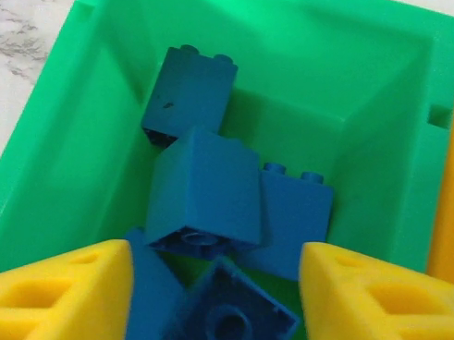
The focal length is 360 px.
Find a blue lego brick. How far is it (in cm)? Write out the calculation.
Location: (192, 88)
Endpoints: (153, 88), (224, 110)
Size in pixels = √((224 - 153)² + (110 - 88)²) = 74 px
Actual size ≈ 3.1 cm
Distance = focal length × actual size / size in pixels = 360 × 3.1 / 74 = 15.1 cm
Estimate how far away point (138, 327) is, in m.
0.129
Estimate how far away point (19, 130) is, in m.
0.102
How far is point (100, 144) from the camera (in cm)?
14.6
